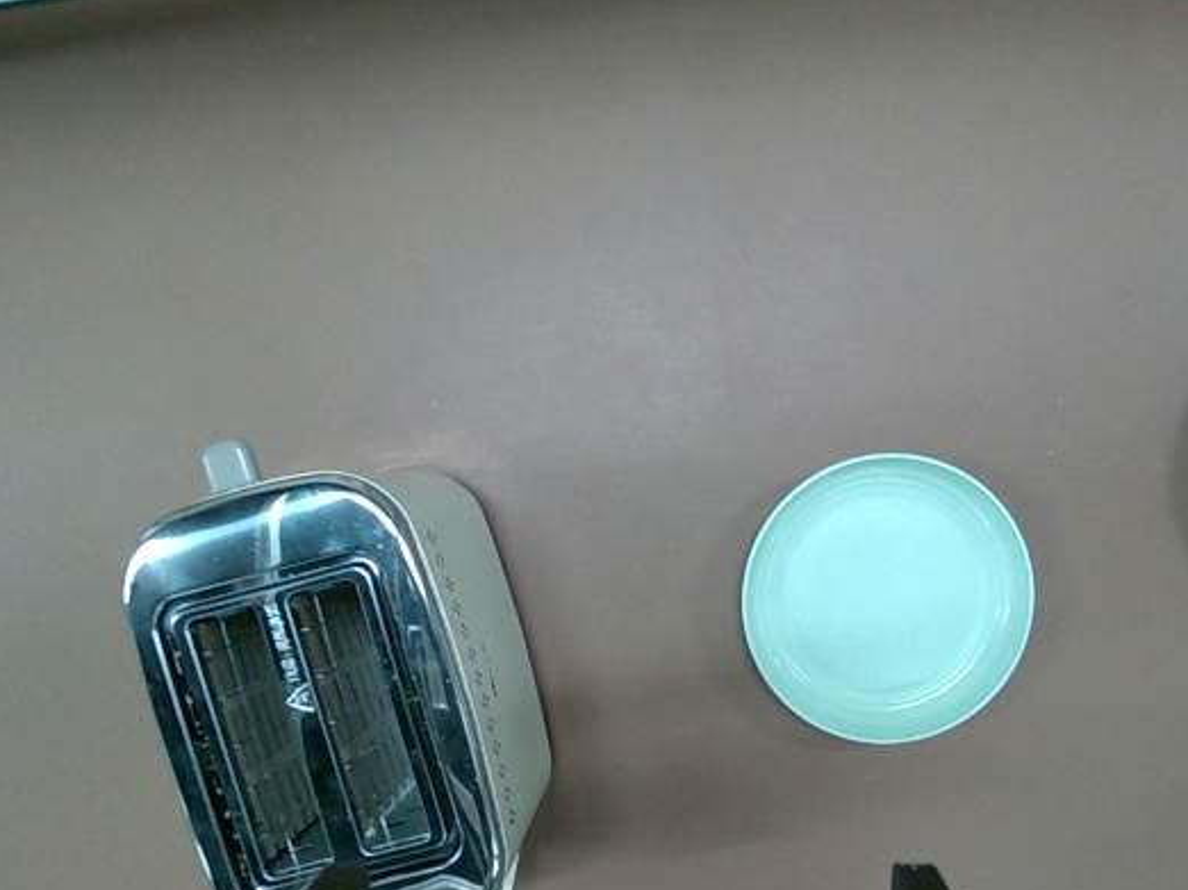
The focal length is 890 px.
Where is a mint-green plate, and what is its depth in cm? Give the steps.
Pixel: (888, 579)
Edges: (748, 633), (1030, 563)
Size in the image = √((1030 - 748)² + (633 - 563)²) = 291 px
Real size ≈ 19.8 cm
Depth = focal length × real size / size in the image = 890 × 19.8 / 291 = 60.6 cm
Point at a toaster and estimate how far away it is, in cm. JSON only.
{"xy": [335, 665], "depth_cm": 45.7}
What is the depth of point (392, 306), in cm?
59.7
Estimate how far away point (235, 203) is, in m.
0.590
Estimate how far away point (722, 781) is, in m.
0.630
